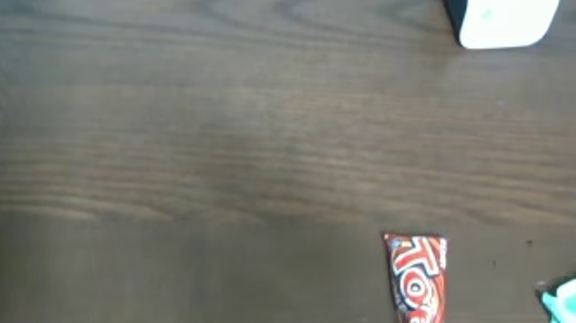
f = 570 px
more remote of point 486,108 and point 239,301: Point 486,108
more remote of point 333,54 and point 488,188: Point 333,54
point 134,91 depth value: 52 centimeters
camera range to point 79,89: 52 centimeters
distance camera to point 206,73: 54 centimeters
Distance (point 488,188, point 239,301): 23 centimeters
